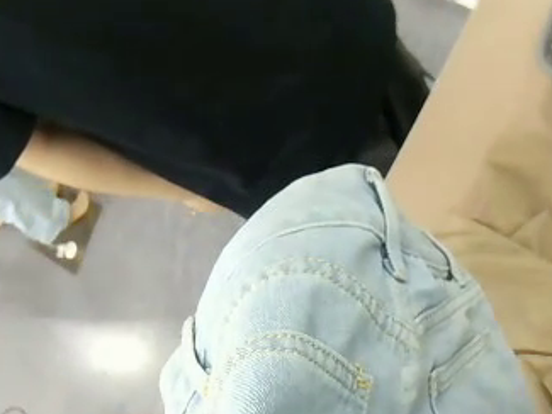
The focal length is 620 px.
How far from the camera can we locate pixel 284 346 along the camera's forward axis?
0.456 ft

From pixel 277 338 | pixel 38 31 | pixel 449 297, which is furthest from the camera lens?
pixel 38 31

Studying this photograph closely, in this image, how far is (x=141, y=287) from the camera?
1744 millimetres

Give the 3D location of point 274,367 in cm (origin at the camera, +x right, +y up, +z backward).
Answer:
(0.0, -3.6, -13.5)

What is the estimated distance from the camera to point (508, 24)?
0.541 meters

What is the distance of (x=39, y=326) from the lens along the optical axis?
192.8cm

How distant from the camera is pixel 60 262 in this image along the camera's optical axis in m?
1.943

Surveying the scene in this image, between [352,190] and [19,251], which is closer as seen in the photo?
[352,190]

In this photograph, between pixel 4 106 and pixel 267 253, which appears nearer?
pixel 267 253

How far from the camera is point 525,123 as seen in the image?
0.502 metres

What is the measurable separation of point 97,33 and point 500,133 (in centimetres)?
33.7

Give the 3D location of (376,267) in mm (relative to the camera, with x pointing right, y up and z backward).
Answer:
(28, -16, -170)

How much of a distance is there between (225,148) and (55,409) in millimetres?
1592

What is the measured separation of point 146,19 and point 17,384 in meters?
1.836

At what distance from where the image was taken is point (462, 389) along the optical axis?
0.199 m

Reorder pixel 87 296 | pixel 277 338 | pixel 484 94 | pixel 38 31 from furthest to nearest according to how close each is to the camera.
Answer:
1. pixel 87 296
2. pixel 484 94
3. pixel 38 31
4. pixel 277 338

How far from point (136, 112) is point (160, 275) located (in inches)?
50.46

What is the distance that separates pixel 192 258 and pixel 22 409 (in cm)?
85.3

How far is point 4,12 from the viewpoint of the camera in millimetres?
376

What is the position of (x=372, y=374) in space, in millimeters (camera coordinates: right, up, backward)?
(25, -42, -152)

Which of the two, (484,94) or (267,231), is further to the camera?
(484,94)

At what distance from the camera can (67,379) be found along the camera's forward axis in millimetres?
1819

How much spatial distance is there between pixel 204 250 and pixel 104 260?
38.3 cm
